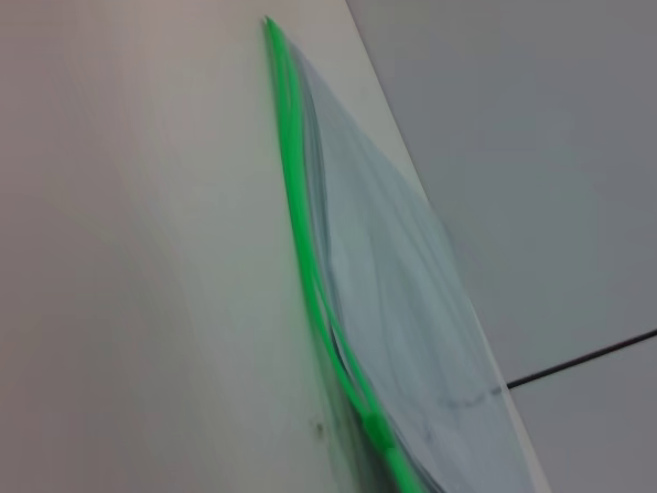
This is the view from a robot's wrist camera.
Prompt: Estimate how far from the lens the spot at (494, 34) is. I need it in centimeters. Just the number.
Response: 54.8

Prompt: Estimate how far from the lens the spot at (131, 351) is. I need it in centimeters. Just the number.
Response: 19.0

Prompt: Estimate how far from the lens the spot at (470, 45) is. I need it in centimeters. Just the number.
Response: 55.9

Prompt: Estimate how far from the lens the spot at (305, 221) is. I need it in centimeters. Just the number.
Response: 31.7

Prompt: Estimate how far from the lens the spot at (249, 379) is. I need it in centimeters. Just the number.
Response: 22.9

Prompt: Estimate how far from the lens the spot at (270, 152) is. I need it in centimeters. Just the number.
Response: 33.0

